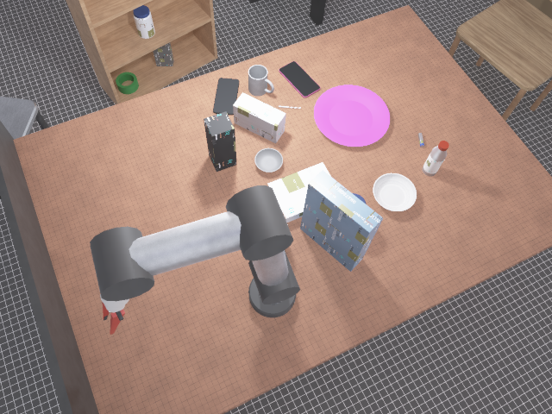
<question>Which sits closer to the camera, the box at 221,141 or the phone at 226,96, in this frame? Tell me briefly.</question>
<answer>Should be the box.</answer>
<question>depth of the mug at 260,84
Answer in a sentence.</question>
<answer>The camera is 1.75 meters from the mug at 260,84.</answer>
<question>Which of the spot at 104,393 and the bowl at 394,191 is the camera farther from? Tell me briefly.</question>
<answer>the bowl at 394,191</answer>
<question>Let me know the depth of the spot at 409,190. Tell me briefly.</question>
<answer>1.63 meters, roughly.</answer>
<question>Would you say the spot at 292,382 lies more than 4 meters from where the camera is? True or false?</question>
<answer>false</answer>
